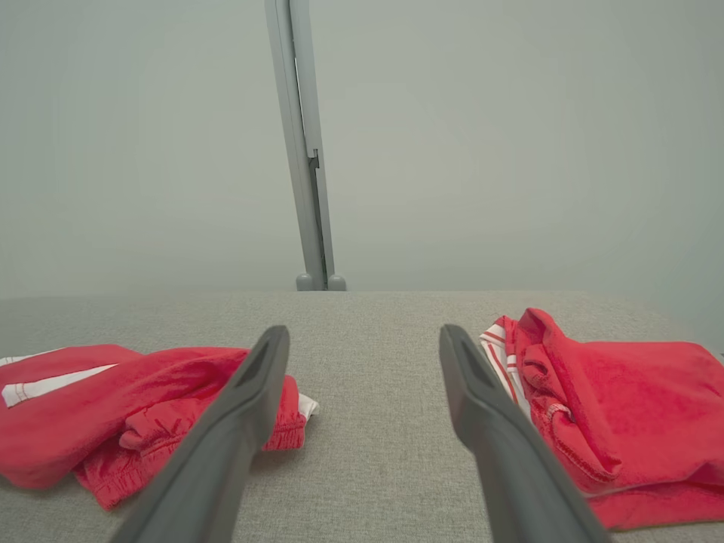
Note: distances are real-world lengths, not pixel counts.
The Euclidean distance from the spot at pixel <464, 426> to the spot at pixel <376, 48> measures 27 inches.
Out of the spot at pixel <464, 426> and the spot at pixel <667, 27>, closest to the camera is the spot at pixel <464, 426>.
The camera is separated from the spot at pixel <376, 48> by 25 inches.
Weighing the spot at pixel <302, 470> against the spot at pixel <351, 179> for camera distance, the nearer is the spot at pixel <302, 470>.
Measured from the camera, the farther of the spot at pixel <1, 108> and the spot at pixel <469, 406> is the spot at pixel <1, 108>.
